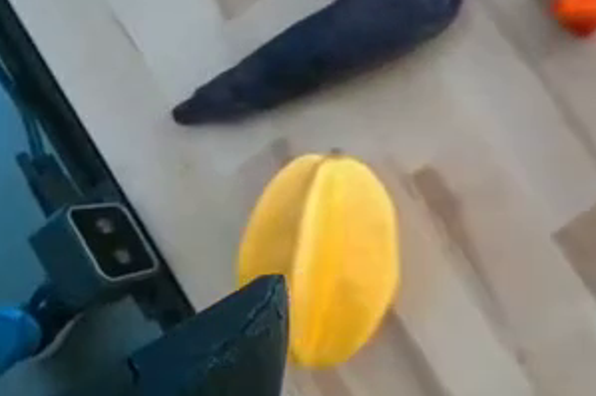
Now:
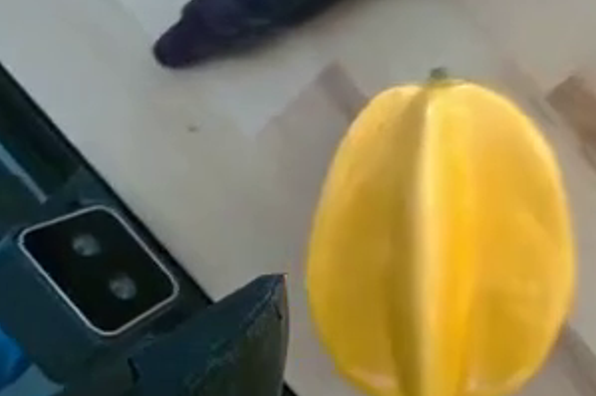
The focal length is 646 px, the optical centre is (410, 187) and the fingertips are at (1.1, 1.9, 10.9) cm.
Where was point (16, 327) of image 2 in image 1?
[54, 267]
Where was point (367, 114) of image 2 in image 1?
[287, 169]
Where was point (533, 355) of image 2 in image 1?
[365, 330]
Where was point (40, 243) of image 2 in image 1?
[79, 218]
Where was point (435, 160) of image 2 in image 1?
[318, 197]
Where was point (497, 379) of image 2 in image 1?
[344, 342]
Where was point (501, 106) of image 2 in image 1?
[365, 174]
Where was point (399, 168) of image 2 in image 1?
[298, 199]
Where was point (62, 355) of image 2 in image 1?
[81, 289]
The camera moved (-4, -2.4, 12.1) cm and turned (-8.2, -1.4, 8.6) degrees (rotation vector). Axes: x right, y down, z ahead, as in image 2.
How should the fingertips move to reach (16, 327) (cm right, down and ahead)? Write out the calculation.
In image 1: (54, 267)
Lens distortion: small
With the camera's turn undone = (54, 267) rotated by (8.2, 1.4, -8.6) degrees = (87, 224)
Parallax in y = 224 - 327 = -103 px
Pixels from centre = 224 - 187 = 37 px
Depth = (focal length * move down - pixels from centre * move ahead) / parallax = (646 * (-2.4) - 37 * 12.1) / (-103) = (-1550.4 - 447.7) / (-103) = -1998.1 / (-103) = 19.4 cm
Right of the camera ~ -12.0 cm
Down from the camera ~ 4.3 cm
Offset = (right, down, depth) - fingertips = (-12.0, 4.3, 19.4) - (1.1, 1.9, 10.9) = (-13.1, 2.4, 8.5) cm
Would the fingertips close on that exact spot? no
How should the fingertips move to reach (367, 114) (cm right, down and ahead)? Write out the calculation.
In image 1: (287, 169)
Lens distortion: small
With the camera's turn undone = (287, 169) rotated by (8.2, 1.4, -8.6) degrees = (294, 94)
Parallax in x = 294 - 367 = -73 px
Pixels from centre = 294 - 410 = -116 px
Depth = (focal length * move right - pixels from centre * move ahead) / parallax = (646 * (-4) - (-116) * 12.1) / (-73) = (-2584 - (-1403.6)) / (-73) = -1180.4 / (-73) = 16.2 cm
Right of the camera = (x - centre x) * depth / focal length = (367 - 410) * 16.2 / 646 = -1.1 cm
Down from the camera = (y - centre y) * depth / focal length = (114 - 187) * 16.2 / 646 = -1.8 cm
Offset = (right, down, depth) - fingertips = (-1.1, -1.8, 16.2) - (1.1, 1.9, 10.9) = (-2.2, -3.7, 5.3) cm
Would the fingertips close on that exact spot? no
